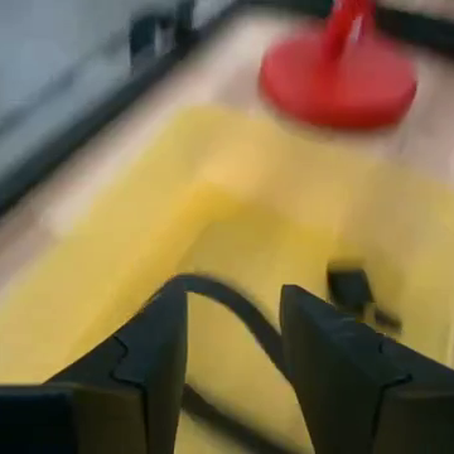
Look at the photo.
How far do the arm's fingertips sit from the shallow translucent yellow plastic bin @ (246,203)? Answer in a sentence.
Distance from the claw tips to the shallow translucent yellow plastic bin @ (246,203) is estimated at 20.5 cm.
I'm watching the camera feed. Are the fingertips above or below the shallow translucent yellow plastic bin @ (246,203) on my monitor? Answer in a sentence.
In the image, the fingertips are below the shallow translucent yellow plastic bin @ (246,203).
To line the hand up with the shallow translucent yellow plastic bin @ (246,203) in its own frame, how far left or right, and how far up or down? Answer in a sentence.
To line the gripper up with the shallow translucent yellow plastic bin @ (246,203) in its own frame, it should move 2.6 cm to the right and 3.1 cm down.
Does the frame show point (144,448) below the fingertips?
Yes.
